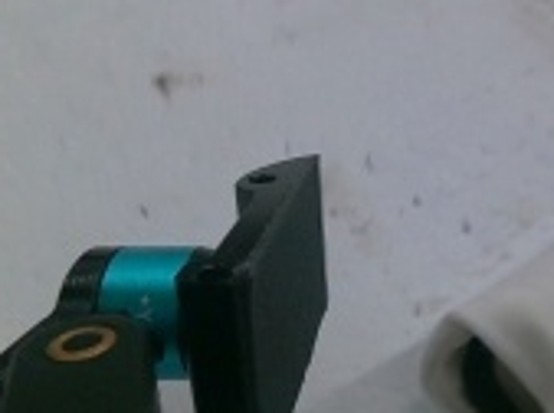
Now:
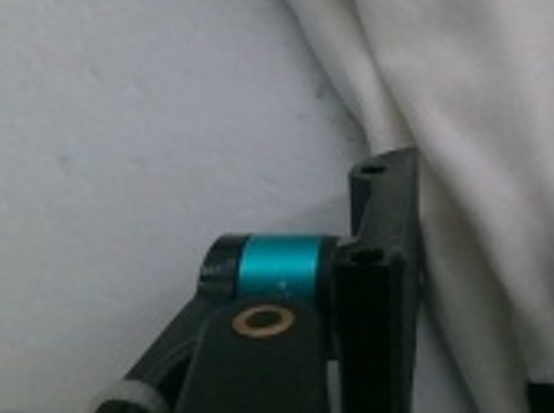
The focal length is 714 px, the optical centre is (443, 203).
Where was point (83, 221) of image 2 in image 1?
out of view
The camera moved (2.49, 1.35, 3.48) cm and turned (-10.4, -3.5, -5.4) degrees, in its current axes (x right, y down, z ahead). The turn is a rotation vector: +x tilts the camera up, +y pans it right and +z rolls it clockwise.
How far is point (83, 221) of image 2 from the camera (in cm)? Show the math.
Match in image 1: out of view, so can't triangulate
Estimated depth ≈ 10.6 cm
